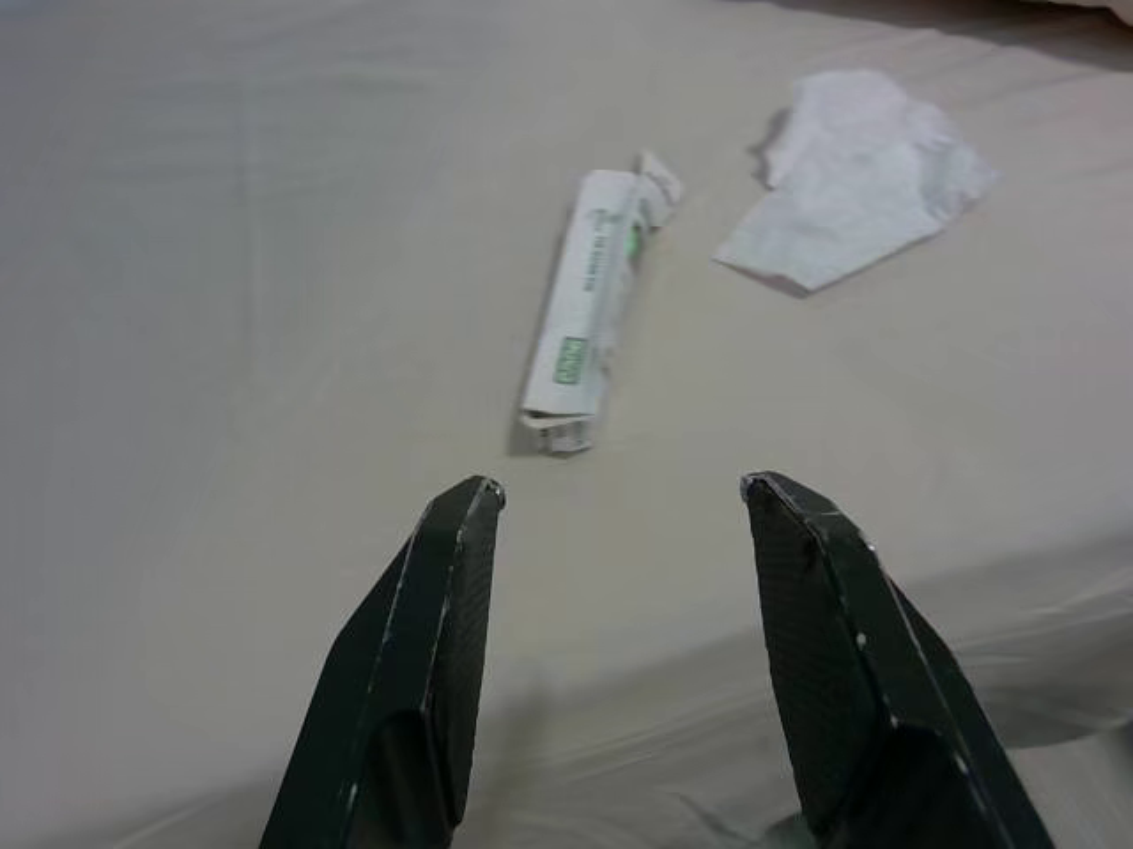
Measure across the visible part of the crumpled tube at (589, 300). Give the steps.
Physical size ≈ 3.3 cm
Endpoints: (550, 286), (623, 312)
Size in the image = √((623 - 550)² + (312 - 286)²) = 77 px
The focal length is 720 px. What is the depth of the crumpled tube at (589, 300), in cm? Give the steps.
Distance from the camera = focal length × physical size / size in the image = 720 × 3.3 / 77 = 30.9 cm
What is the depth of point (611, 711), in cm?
25.8
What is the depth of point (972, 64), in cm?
37.7
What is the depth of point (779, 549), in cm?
9.7
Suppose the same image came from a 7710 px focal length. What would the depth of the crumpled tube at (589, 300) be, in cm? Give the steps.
Distance from the camera = focal length × physical size / size in the image = 7710 × 3.3 / 77 = 330.4 cm
